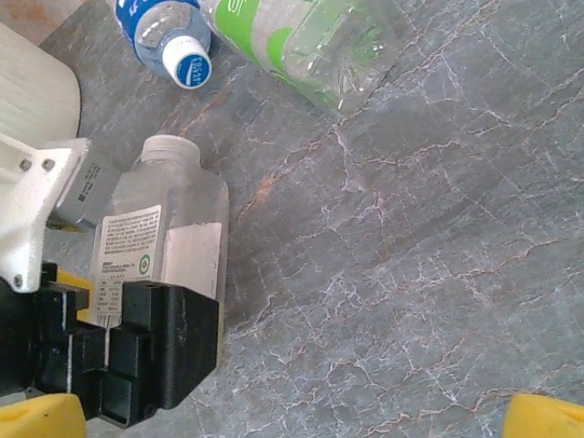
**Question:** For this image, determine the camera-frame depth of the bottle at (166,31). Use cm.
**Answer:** 29.9

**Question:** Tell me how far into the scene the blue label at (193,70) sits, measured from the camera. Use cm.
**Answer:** 30.0

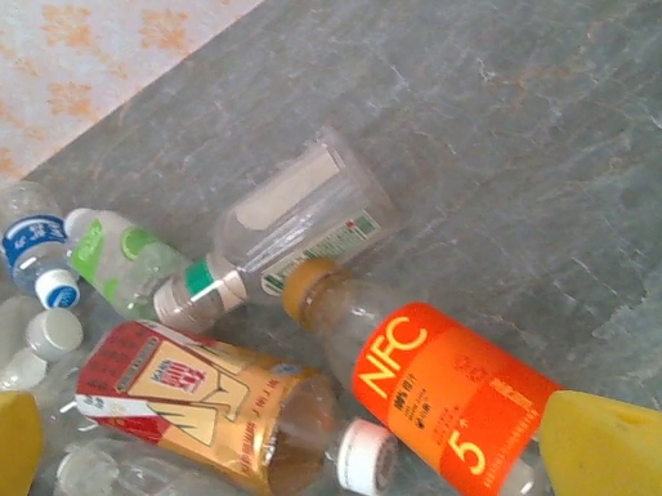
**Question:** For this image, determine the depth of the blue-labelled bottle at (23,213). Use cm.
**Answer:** 46.3

